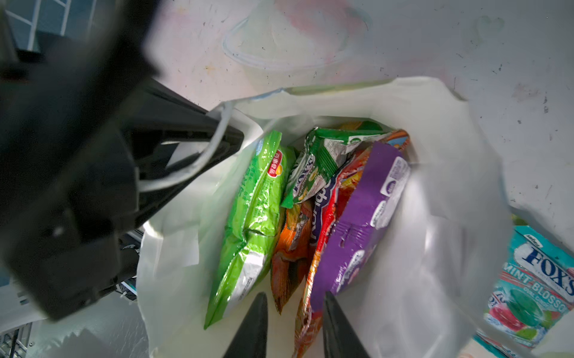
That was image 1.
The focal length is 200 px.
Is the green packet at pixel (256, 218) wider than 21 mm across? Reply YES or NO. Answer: YES
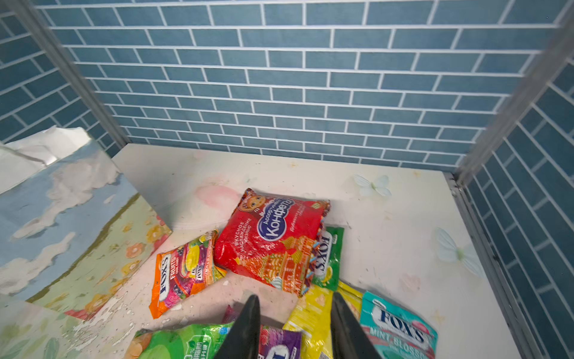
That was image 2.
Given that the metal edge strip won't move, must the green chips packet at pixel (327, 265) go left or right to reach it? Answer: left
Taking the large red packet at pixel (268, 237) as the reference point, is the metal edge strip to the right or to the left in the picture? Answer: left
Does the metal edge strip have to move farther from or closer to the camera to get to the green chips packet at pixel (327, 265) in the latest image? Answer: closer
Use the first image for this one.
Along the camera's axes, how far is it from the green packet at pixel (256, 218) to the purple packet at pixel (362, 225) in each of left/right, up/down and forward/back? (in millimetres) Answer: 85 mm to the right, 1 mm down and 25 mm back
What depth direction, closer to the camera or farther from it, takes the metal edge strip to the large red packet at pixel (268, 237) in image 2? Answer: closer
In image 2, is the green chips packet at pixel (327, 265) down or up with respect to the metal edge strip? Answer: down
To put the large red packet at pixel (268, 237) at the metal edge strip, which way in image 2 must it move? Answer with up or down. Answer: up
